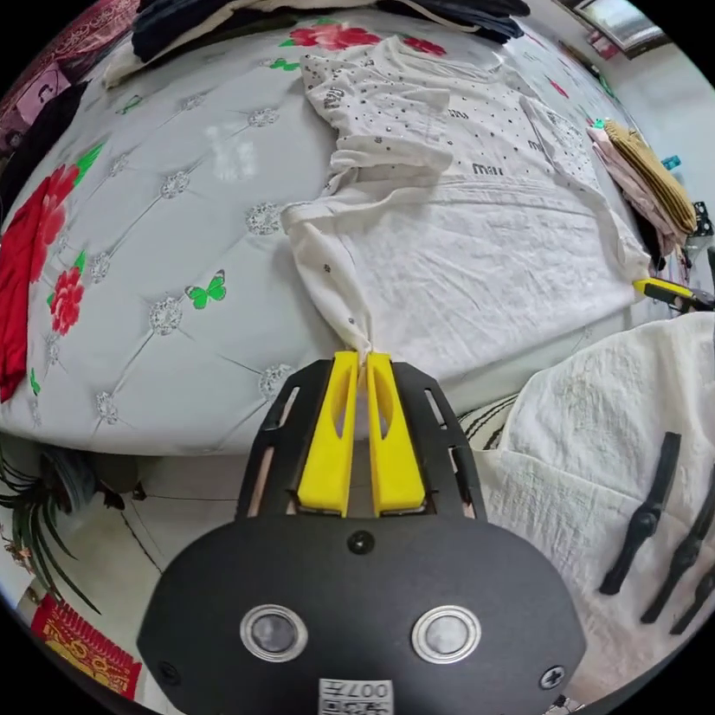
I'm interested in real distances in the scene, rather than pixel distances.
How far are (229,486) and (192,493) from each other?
0.743 ft

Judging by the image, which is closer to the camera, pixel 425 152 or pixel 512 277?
pixel 425 152

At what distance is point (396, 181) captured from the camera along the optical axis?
8.96 inches

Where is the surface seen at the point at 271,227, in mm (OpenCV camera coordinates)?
(-89, -132, 220)

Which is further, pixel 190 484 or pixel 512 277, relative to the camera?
pixel 190 484

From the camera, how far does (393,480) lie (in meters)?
0.067

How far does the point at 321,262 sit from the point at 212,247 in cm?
11.9

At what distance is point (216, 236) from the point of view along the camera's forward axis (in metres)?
0.211

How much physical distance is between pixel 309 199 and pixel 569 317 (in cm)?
38.8

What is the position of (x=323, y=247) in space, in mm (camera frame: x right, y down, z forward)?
(-31, -99, 206)

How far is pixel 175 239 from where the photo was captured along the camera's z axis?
0.202 meters

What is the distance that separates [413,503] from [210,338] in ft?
0.745

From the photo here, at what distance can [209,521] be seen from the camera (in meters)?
1.028

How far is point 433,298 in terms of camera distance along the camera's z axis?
240 millimetres

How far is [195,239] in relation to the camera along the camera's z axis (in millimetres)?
207

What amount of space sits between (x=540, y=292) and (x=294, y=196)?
328 millimetres

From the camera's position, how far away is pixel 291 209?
204 millimetres

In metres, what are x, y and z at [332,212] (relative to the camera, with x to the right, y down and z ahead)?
(-0.025, -0.139, 0.210)

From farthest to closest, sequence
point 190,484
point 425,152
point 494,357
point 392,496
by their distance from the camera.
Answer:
point 190,484 > point 494,357 > point 425,152 > point 392,496

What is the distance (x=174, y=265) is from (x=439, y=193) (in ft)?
0.997

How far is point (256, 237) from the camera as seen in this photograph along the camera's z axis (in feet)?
0.716

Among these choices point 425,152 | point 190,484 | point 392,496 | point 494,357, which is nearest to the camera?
point 392,496

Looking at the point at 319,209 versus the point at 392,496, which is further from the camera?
the point at 319,209
